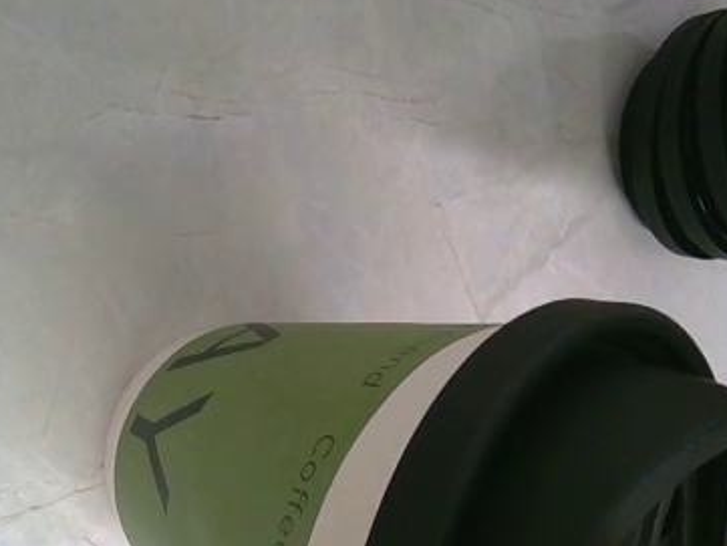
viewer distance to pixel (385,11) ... 22.5 cm.
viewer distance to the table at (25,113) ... 16.5 cm.
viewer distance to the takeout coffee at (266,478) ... 11.6 cm.
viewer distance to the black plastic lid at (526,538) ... 8.4 cm.
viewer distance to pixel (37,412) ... 16.7 cm.
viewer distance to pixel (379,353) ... 12.2 cm.
